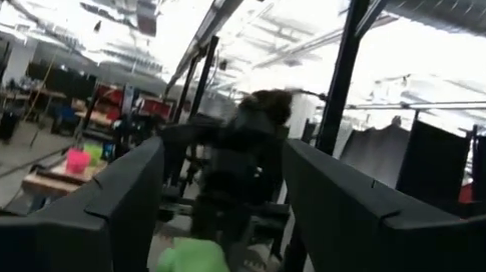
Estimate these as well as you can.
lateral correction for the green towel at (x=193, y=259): Left
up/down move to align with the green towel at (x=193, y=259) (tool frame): Down 9 in
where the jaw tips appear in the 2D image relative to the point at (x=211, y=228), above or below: Above
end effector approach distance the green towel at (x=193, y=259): 7 in
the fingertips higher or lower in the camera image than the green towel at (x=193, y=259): Higher
